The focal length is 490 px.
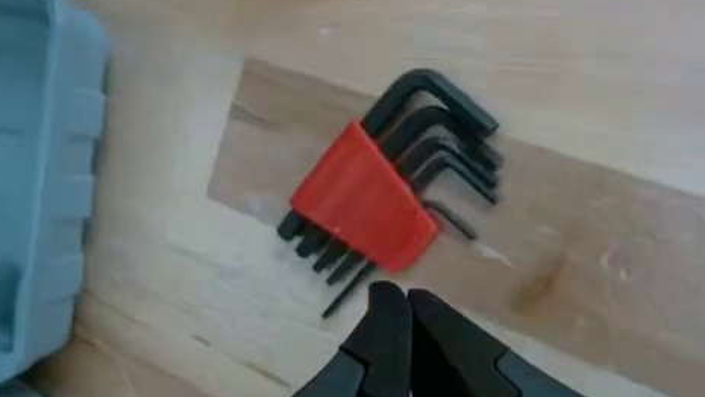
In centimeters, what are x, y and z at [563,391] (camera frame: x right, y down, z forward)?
(2.6, 2.4, 5.9)

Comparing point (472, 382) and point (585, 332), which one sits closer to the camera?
point (472, 382)

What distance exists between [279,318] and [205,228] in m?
0.037

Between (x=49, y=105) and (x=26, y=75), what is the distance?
42 mm

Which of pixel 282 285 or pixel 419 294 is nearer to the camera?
pixel 419 294

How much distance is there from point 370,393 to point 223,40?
124 mm

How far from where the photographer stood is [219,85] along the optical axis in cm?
15.2

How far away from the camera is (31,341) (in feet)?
0.494

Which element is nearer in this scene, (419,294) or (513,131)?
(419,294)

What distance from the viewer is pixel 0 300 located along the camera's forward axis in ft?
0.539

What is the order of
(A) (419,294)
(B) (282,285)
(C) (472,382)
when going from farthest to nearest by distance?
(B) (282,285) > (A) (419,294) > (C) (472,382)

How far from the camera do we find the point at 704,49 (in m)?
0.105

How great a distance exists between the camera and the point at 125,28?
166 mm

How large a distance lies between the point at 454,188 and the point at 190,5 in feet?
0.328

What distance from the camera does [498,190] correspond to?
121mm

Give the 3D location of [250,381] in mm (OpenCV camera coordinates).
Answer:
(-31, 56, 147)

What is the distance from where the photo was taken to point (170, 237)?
6.26 inches

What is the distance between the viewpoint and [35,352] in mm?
153

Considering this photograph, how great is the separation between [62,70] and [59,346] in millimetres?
88

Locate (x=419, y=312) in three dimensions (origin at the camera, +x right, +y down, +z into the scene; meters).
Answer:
(0.012, 0.021, 0.088)

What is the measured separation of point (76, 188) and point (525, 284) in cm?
13.6

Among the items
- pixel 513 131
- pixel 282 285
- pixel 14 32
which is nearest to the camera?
pixel 513 131

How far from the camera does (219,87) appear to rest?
0.152 metres
